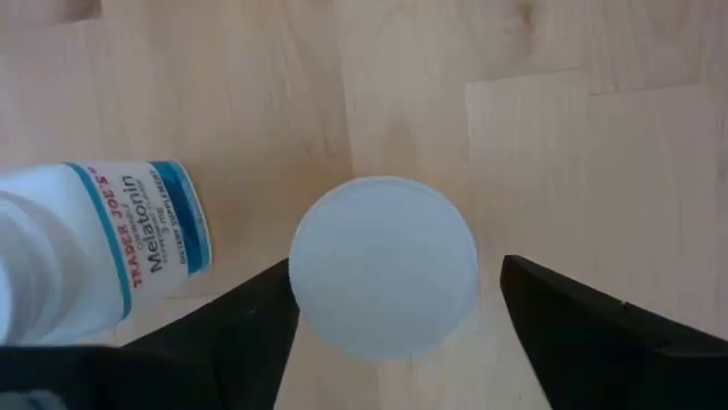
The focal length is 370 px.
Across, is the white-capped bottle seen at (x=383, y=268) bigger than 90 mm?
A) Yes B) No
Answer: B
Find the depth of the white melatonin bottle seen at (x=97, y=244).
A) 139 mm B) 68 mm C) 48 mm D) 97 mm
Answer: D
